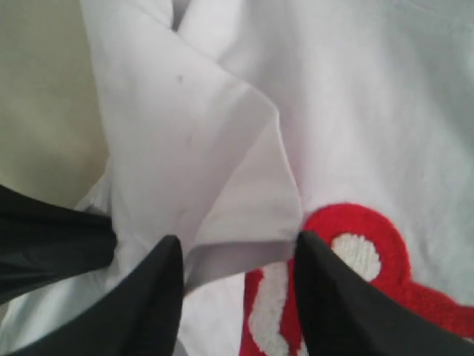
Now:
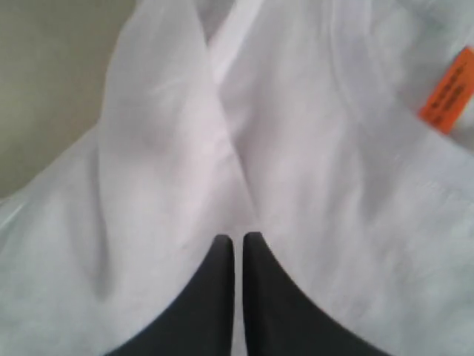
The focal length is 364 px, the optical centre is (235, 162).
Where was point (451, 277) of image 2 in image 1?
out of view
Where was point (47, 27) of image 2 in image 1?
[56, 84]
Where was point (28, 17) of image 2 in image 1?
[39, 82]
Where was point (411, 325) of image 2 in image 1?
out of view
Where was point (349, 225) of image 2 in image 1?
[409, 181]
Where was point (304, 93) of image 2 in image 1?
[308, 48]
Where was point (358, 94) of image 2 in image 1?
[370, 23]
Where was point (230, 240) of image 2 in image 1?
on the gripper
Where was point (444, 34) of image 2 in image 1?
out of view
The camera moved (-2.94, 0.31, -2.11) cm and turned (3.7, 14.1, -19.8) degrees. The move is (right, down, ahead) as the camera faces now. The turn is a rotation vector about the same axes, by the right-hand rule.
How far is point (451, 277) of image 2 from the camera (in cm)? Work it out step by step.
In image 1: out of view, so can't triangulate
Estimated depth ≈ 15.3 cm
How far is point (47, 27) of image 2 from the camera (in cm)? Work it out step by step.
In image 1: (56, 84)
Lens distortion: small
Corrected for the turn = (56, 84) rotated by (-3.7, -14.1, 19.8) degrees = (-25, 17)
Parallax in x = -25 - 47 = -72 px
Pixels from centre = -25 - 235 = -260 px
Depth = (focal length × move right - pixels from centre × move ahead) / parallax = (364 × (-2.94) - (-260) × (-2.11)) / (-72) = (-1070.16 - 548.6) / (-72) = -1618.76 / (-72) = 22.5 cm
